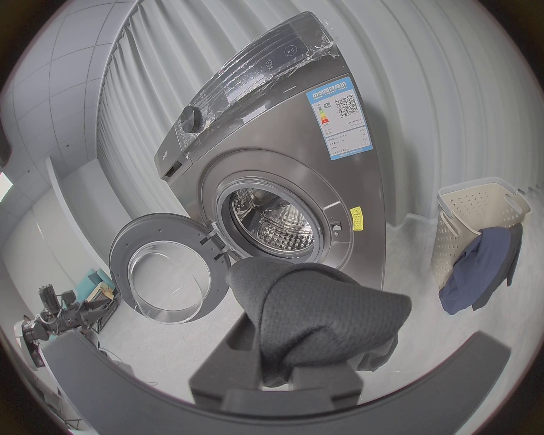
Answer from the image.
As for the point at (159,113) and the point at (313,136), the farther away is the point at (159,113).
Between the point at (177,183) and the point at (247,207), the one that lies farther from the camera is the point at (247,207).
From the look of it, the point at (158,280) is 41.6 cm from the camera.
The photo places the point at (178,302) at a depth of 46.3 cm.
